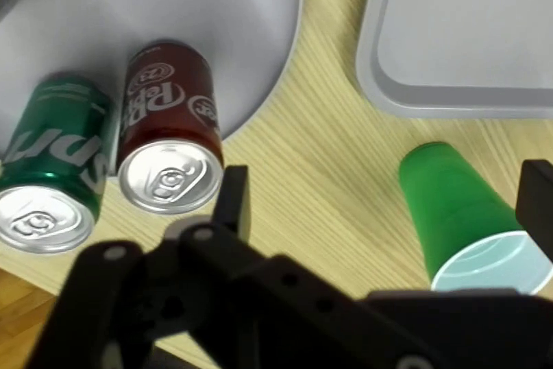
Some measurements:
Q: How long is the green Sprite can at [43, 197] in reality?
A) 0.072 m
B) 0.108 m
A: B
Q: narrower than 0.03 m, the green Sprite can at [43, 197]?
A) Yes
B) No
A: B
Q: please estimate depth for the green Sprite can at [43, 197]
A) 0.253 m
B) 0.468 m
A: A
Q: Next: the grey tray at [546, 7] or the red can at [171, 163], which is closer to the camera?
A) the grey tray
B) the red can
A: B
